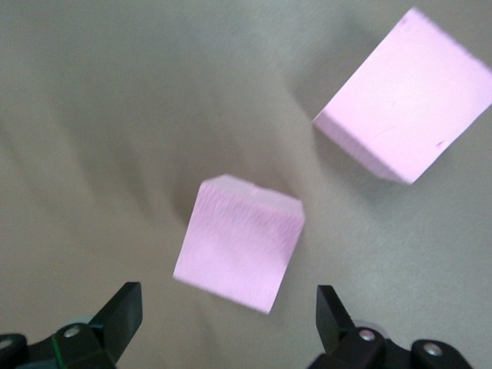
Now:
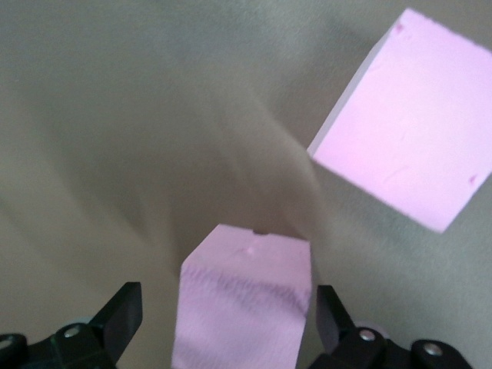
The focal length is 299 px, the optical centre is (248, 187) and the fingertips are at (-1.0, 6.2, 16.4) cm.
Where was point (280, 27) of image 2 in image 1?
[305, 18]
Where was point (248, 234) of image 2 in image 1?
[251, 184]
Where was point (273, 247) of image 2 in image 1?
[272, 194]
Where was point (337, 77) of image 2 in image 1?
[346, 65]
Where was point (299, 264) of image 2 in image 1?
[293, 207]
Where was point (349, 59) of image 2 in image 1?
[360, 51]
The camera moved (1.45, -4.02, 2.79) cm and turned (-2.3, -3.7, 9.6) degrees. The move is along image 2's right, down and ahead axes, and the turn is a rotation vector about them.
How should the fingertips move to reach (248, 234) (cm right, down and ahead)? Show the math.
Same point in image 1: (251, 184)
Lens distortion: small
Corrected for the turn = (251, 184) rotated by (2.3, 3.7, -9.6) degrees = (269, 170)
Disparity in y = 170 - 234 = -64 px
Pixels from centre = 170 - 187 = -17 px
Depth = (focal length * move down - pixels from centre * move ahead) / disparity = (299 * (-4.02) - (-17) * 2.79) / (-64) = (-1201.98 - (-47.43)) / (-64) = -1154.55 / (-64) = 18.0 cm
Right of the camera = (x - centre x) * depth / focal length = (248 - 248) * 18.0 / 299 = 0.0 cm
Down from the camera = (y - centre y) * depth / focal length = (234 - 187) * 18.0 / 299 = 2.8 cm
From the fingertips = (right, down, depth) - fingertips = (0.0, 2.8, 18.0) - (-1.0, 6.2, 16.4) = (1.0, -3.4, 1.6) cm
Would the fingertips close on that exact spot? no
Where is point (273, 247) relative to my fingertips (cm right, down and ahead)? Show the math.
Same point in image 1: (272, 194)
Lens distortion: small
Corrected for the turn = (272, 194) rotated by (2.3, 3.7, -9.6) degrees = (291, 176)
Disparity in y = 176 - 247 = -71 px
Pixels from centre = 176 - 187 = -11 px
Depth = (focal length * move down - pixels from centre * move ahead) / disparity = (299 * (-4.02) - (-11) * 2.79) / (-71) = (-1201.98 - (-30.69)) / (-71) = -1171.29 / (-71) = 16.5 cm
Right of the camera = (x - centre x) * depth / focal length = (273 - 248) * 16.5 / 299 = 1.4 cm
Down from the camera = (y - centre y) * depth / focal length = (247 - 187) * 16.5 / 299 = 3.3 cm
From the fingertips = (right, down, depth) - fingertips = (1.4, 3.3, 16.5) - (-1.0, 6.2, 16.4) = (2.4, -2.9, 0.1) cm
Would the fingertips close on that exact spot? no
